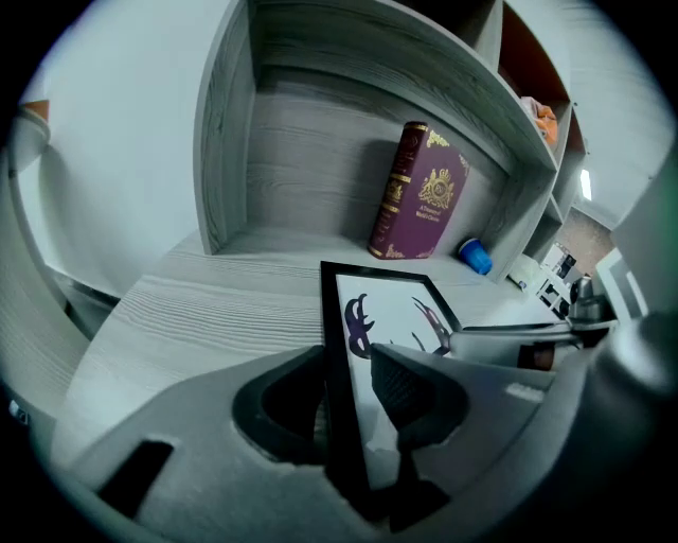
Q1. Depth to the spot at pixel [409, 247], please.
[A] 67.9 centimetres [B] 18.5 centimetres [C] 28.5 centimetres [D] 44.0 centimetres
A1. C

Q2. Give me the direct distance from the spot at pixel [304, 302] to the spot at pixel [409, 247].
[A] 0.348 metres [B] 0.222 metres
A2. B

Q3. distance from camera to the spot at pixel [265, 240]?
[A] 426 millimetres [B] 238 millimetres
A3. B

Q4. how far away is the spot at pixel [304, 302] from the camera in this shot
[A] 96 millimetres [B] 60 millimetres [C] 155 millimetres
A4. C

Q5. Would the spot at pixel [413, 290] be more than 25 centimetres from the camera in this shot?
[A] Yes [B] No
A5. B

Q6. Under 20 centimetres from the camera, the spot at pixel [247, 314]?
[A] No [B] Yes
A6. B

